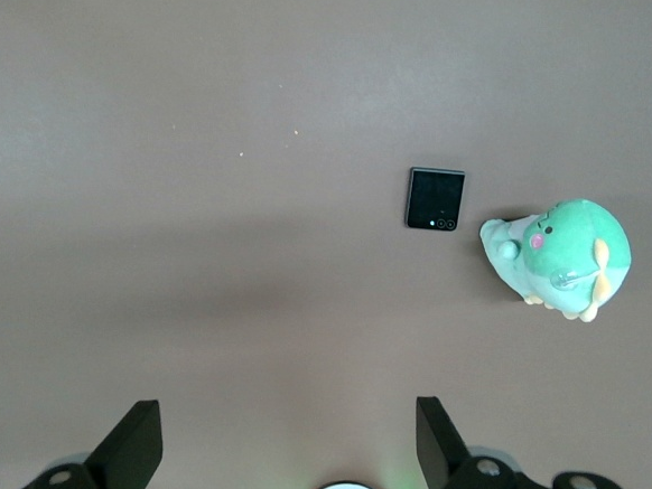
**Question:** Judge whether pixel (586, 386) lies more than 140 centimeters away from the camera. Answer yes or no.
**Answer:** No.

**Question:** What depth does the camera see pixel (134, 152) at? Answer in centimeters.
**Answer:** Roughly 59.5 centimeters.

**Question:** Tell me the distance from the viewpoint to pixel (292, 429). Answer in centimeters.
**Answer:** 68.6 centimeters.

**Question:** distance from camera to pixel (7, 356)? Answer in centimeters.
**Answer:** Around 66.1 centimeters.

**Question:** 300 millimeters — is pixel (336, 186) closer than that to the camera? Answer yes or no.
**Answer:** No.

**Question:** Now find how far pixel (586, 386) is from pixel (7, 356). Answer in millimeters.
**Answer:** Approximately 902 millimeters.

